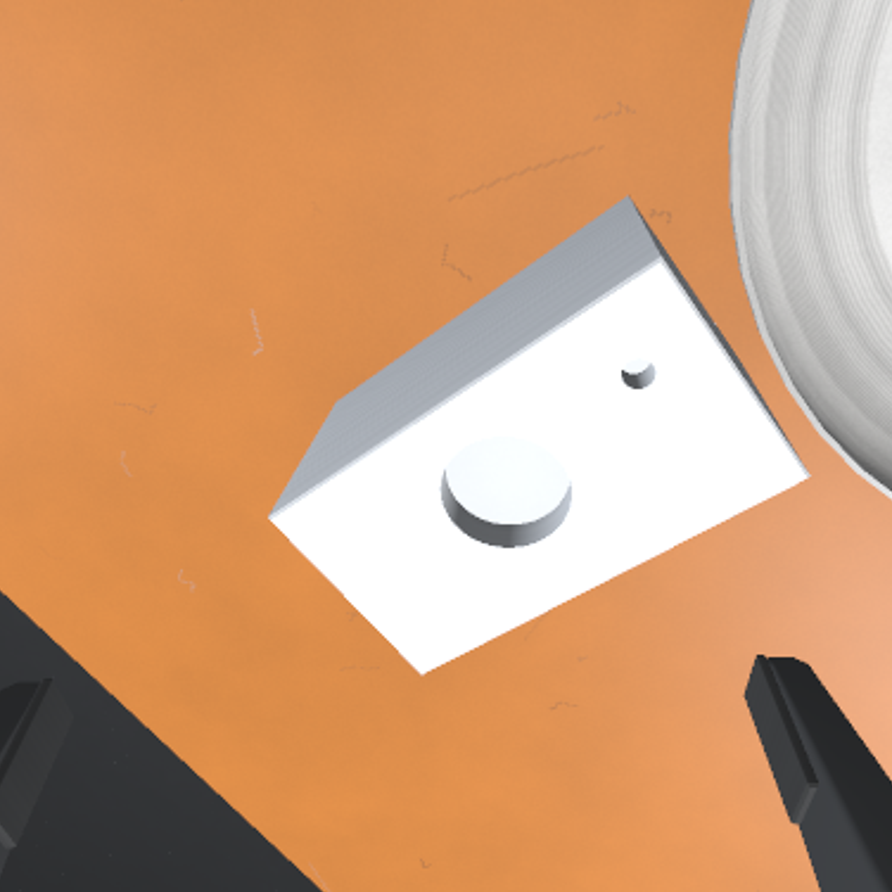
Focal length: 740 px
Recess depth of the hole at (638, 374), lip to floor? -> 0.6 centimeters
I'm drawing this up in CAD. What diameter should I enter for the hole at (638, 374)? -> 0.5 centimeters
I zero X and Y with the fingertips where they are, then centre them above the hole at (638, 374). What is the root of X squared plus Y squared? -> 5.0 centimeters
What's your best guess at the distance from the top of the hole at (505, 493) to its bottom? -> 0.6 centimeters
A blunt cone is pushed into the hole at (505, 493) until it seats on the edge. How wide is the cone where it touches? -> 2.1 centimeters
